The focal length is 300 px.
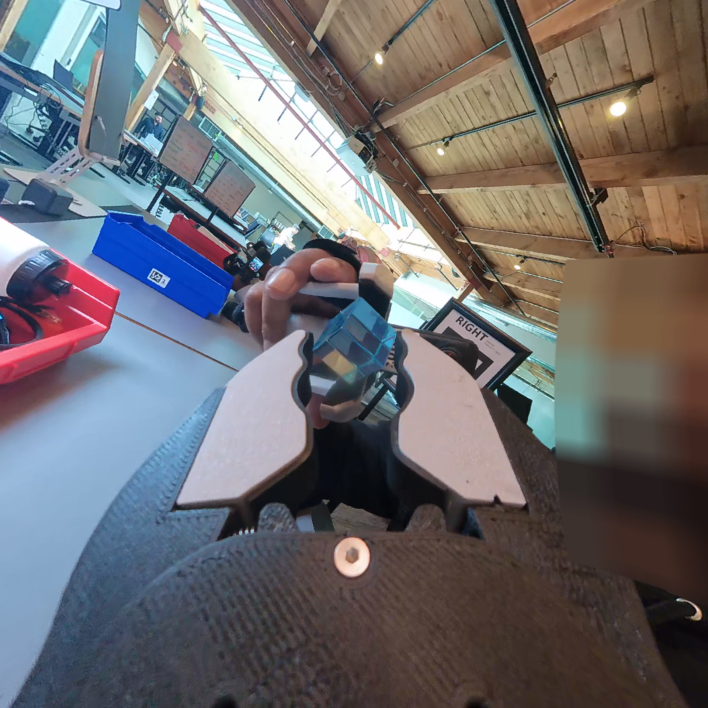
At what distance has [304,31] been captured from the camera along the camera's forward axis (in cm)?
384.5

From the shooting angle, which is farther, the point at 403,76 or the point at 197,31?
the point at 197,31

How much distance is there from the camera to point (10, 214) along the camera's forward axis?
574 millimetres

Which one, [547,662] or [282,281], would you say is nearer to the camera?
[547,662]

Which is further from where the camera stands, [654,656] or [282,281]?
[282,281]

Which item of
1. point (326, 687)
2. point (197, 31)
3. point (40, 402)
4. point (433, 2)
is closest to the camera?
point (326, 687)

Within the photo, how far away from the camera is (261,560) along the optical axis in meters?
0.049

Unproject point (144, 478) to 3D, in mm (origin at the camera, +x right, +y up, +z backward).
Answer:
(-46, -27, -66)

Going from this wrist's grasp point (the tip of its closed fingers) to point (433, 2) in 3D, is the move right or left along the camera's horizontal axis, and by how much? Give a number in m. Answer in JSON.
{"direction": "right", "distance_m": 0.696}

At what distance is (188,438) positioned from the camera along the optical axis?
75 mm

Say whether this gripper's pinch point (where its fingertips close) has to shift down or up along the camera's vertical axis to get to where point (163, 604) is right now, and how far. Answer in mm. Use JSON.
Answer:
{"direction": "down", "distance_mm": 47}

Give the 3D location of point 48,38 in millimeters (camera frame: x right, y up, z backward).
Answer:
(-4237, 4375, -4115)

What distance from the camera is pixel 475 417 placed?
0.083 metres

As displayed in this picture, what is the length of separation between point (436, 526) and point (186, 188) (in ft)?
13.325

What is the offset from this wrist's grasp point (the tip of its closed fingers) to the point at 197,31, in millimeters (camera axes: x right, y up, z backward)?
(-2565, 5262, -4712)

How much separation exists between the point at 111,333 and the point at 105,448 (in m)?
0.249

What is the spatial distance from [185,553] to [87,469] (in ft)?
1.090

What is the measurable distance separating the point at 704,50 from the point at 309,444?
321.1 cm

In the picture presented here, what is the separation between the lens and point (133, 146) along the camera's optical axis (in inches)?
196.33

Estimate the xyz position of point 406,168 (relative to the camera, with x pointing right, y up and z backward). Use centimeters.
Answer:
(87.0, 307.5, -491.9)

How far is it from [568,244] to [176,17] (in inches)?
274.13

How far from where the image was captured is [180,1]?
4.676 meters

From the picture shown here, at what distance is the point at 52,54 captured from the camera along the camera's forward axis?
4206mm

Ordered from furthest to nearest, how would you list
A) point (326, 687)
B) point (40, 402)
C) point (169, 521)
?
point (40, 402) > point (169, 521) > point (326, 687)

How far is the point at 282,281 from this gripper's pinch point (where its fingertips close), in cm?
5.1

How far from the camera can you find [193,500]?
0.202ft

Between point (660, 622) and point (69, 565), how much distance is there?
457mm
